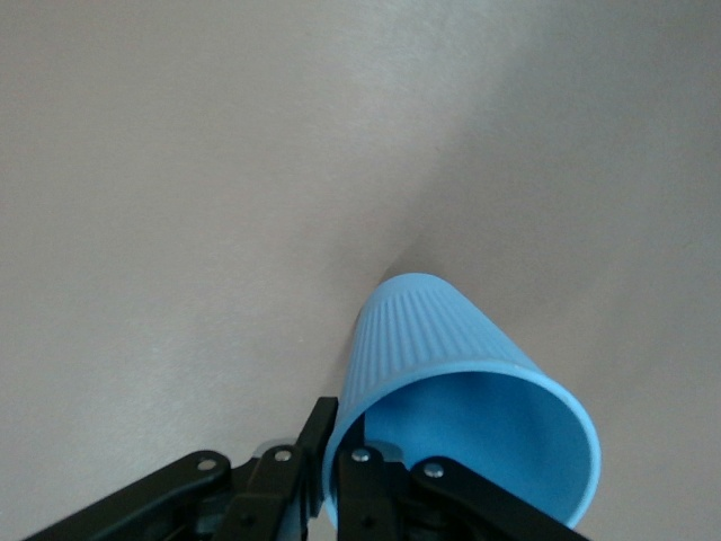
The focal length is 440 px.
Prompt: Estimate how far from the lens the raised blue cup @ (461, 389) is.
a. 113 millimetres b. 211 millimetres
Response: b.

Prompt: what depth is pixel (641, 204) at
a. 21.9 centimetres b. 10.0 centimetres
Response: a.

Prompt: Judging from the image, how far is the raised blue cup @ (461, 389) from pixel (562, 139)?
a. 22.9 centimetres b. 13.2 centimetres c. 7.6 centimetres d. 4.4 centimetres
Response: b.

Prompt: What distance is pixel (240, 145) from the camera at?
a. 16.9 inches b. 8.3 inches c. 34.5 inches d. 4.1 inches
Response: b.

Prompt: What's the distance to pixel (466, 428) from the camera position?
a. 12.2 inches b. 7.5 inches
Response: b.

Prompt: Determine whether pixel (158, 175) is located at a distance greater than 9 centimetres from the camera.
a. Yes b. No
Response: a.

